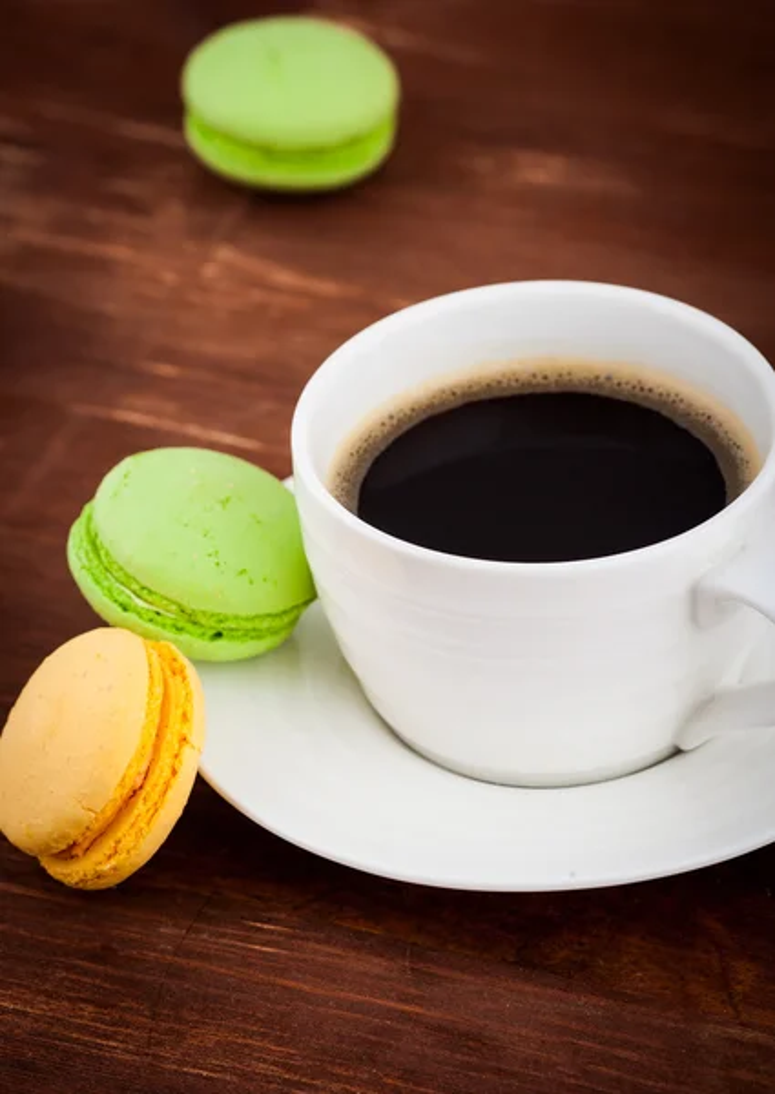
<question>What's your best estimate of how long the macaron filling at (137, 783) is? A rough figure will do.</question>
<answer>4 centimetres or so.</answer>
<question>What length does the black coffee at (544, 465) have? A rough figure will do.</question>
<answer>Around 8 centimetres, longest side.</answer>
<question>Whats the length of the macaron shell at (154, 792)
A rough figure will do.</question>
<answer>Best guess, 4 centimetres.</answer>
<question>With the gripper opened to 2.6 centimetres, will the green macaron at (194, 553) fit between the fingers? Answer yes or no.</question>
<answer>no</answer>
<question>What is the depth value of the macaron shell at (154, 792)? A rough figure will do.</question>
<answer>It's about 39 centimetres away.</answer>
